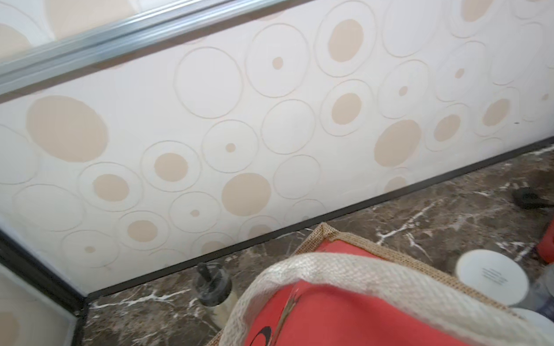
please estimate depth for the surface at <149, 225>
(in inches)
It's about 23.6 in away.
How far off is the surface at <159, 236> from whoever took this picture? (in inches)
24.3 in, roughly.
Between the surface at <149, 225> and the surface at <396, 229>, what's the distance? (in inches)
Somewhere around 19.8 in.
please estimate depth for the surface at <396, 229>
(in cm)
About 59.7 cm.
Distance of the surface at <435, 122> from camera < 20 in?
Nope
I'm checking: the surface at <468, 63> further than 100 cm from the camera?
Nope
